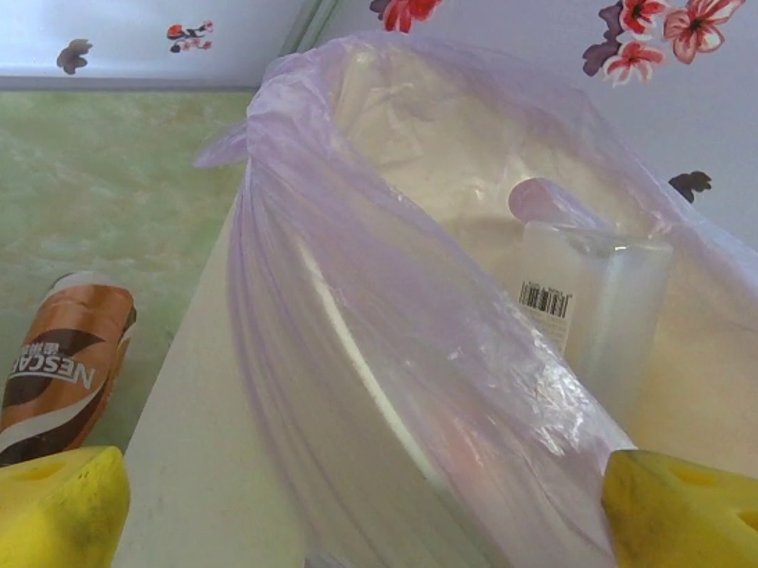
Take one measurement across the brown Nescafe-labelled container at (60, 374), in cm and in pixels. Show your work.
True size ≈ 5.6 cm
Edges: (17, 358), (108, 398)
Size in pixels = √((108 - 17)² + (398 - 358)²) = 99 px
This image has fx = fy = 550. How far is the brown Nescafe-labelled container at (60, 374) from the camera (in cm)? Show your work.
Depth = focal length × true size / size in pixels = 550 × 5.6 / 99 = 31.1 cm
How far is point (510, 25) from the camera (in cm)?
62.4
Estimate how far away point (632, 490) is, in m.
0.084
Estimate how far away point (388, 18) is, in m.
0.705
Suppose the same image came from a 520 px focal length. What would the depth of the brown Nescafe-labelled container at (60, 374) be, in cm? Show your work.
Depth = focal length × true size / size in pixels = 520 × 5.6 / 99 = 29.4 cm
